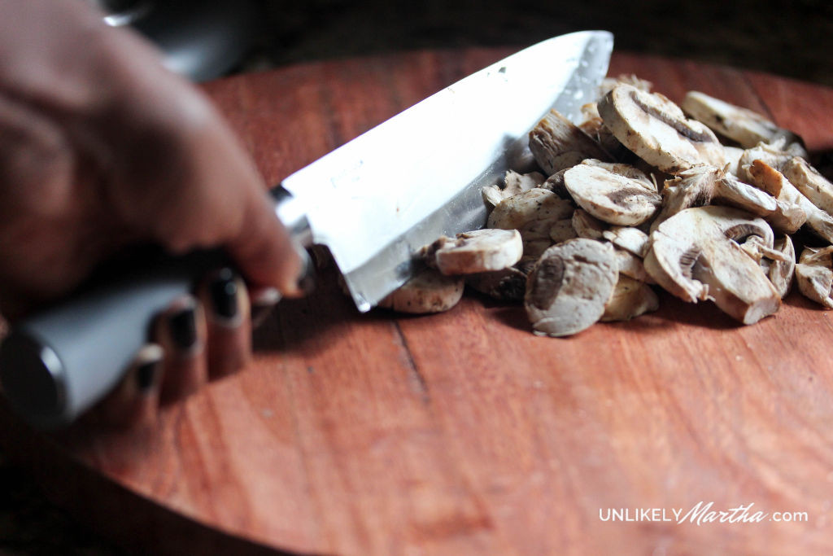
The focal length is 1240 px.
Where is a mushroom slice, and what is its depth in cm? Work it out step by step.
Position in the image: (713, 261)
Endpoints: (658, 228), (779, 304)
Size in the image = sqrt((779 - 658)^2 + (304 - 228)^2) = 143 px
Actual size: about 4.9 cm
Distance from the camera = focal length * actual size / size in the image = 1240 * 4.9 / 143 = 42.5 cm
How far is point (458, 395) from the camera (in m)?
0.387
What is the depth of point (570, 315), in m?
0.410
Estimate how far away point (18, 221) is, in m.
0.337
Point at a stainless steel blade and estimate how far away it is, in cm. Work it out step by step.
Position in the image: (438, 161)
Endpoints: (328, 246), (608, 33)
Size in the image = sqrt((608 - 328)^2 + (246 - 33)^2) = 352 px
Actual size: about 12.4 cm
Distance from the camera = focal length * actual size / size in the image = 1240 * 12.4 / 352 = 43.7 cm
